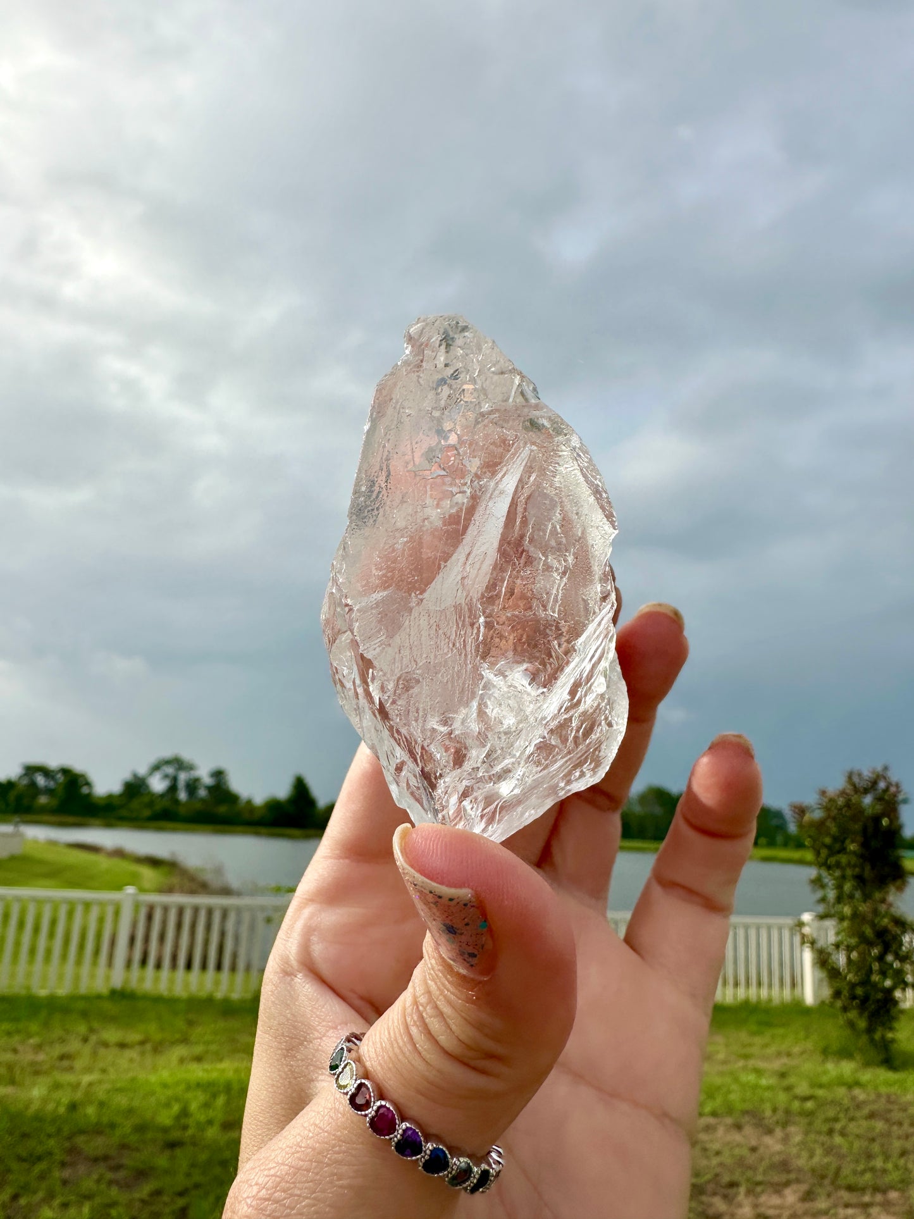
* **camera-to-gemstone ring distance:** 11.4 cm.
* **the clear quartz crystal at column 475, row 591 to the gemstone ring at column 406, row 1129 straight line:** 6.2 cm.
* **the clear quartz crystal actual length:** 6.7 cm.
